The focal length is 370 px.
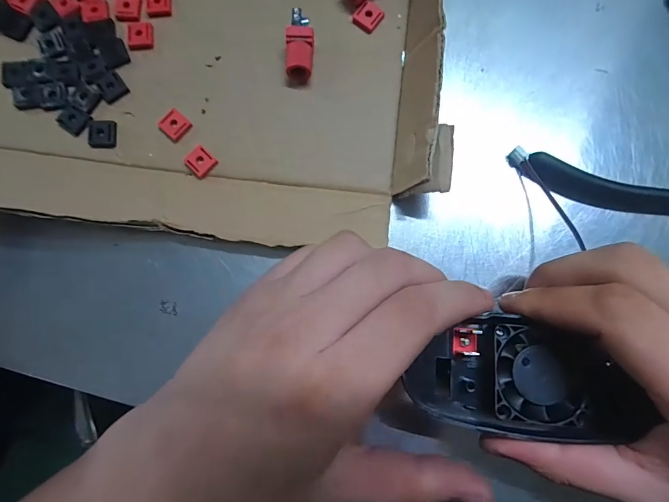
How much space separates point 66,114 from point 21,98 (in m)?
0.03

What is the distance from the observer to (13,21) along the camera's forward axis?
203mm

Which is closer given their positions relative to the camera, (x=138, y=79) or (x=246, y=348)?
(x=246, y=348)

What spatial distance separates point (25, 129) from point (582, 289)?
278 millimetres

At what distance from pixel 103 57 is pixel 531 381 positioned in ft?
0.87

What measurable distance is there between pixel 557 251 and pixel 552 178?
3.8 centimetres

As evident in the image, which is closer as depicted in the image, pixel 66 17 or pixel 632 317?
pixel 632 317

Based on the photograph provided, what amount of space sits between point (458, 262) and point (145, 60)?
7.96 inches

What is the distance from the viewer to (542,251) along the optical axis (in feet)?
0.63

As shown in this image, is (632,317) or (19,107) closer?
(632,317)

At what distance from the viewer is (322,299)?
0.468ft

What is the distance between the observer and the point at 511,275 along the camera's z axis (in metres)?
0.19

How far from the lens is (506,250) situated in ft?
0.63

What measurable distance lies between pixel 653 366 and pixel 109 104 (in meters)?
0.27

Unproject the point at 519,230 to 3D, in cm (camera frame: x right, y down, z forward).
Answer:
(9.9, -1.1, 19.6)

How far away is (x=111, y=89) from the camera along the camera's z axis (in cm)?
19.9

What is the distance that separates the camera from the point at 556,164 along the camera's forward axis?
0.619 feet

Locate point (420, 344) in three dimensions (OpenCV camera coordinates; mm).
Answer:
(30, 33, 129)

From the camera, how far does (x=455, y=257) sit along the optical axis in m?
0.19

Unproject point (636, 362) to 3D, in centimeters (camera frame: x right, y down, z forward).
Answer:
(10.1, 3.7, 12.3)

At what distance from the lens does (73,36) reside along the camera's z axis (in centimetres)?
20.3
